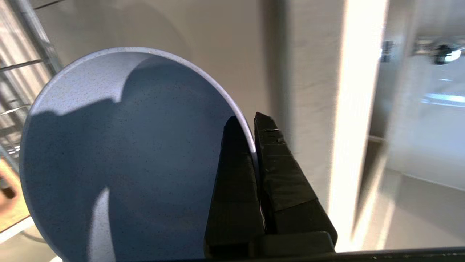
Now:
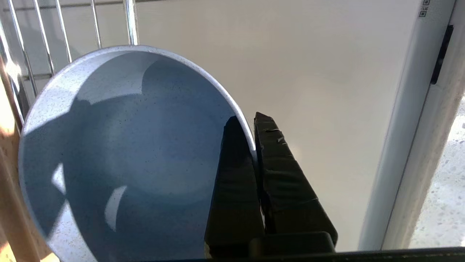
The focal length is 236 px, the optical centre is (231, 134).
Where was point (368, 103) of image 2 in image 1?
[237, 63]
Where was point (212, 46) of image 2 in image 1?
[132, 25]
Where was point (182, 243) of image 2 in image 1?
moved
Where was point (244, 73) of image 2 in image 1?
[157, 46]
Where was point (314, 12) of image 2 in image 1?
out of view
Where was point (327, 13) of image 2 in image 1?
out of view
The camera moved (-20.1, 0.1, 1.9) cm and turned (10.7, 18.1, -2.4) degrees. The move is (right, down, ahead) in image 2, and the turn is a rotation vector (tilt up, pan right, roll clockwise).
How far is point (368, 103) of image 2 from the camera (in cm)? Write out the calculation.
Same point in image 1: (237, 63)
Lens distortion: small
Corrected for the turn = (237, 63) rotated by (-10.7, -18.1, 2.4) degrees = (164, 106)
Parallax in x = 164 - 368 = -204 px
Pixels from centre = 164 - 231 = -67 px
Depth = (focal length * move right - pixels from centre * move ahead) / parallax = (236 * (-20.1) - (-67) * 1.9) / (-204) = (-4743.6 - (-127.3)) / (-204) = -4616.3 / (-204) = 22.6 cm
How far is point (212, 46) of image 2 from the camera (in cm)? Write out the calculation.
Same point in image 1: (132, 25)
Lens distortion: small
Corrected for the turn = (132, 25) rotated by (-10.7, -18.1, 2.4) degrees = (44, 53)
Parallax in x = 44 - 212 = -168 px
Pixels from centre = 44 - 231 = -187 px
Depth = (focal length * move right - pixels from centre * move ahead) / parallax = (236 * (-20.1) - (-187) * 1.9) / (-168) = (-4743.6 - (-355.3)) / (-168) = -4388.3 / (-168) = 26.1 cm
